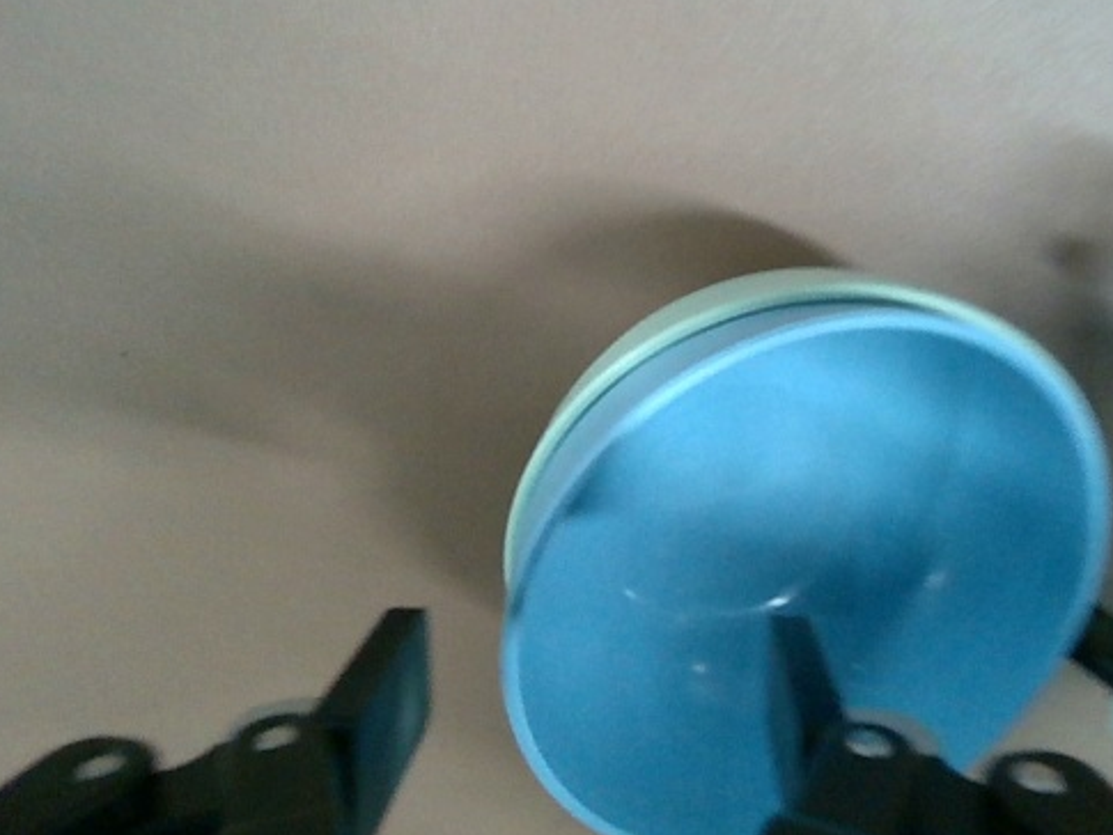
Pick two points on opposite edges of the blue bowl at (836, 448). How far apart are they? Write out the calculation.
Actual size ≈ 12.5 cm
Opposite edges: (503, 661), (1093, 424)
Apparent size = sqrt((1093 - 503)^2 + (661 - 424)^2) = 636 px
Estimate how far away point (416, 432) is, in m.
0.236
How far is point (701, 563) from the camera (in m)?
0.239
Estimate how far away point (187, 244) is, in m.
0.210
